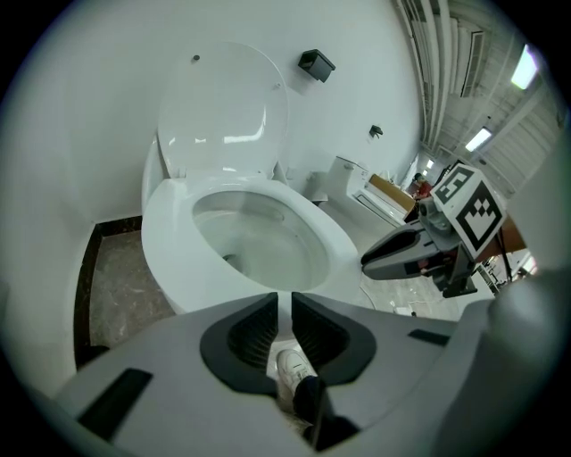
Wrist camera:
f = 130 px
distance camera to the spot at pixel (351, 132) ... 101.1 cm.
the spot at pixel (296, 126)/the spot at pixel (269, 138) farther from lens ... The spot at pixel (296, 126).
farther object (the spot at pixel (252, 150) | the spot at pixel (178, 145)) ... The spot at pixel (252, 150).
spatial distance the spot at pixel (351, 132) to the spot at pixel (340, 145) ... 17.2 cm.
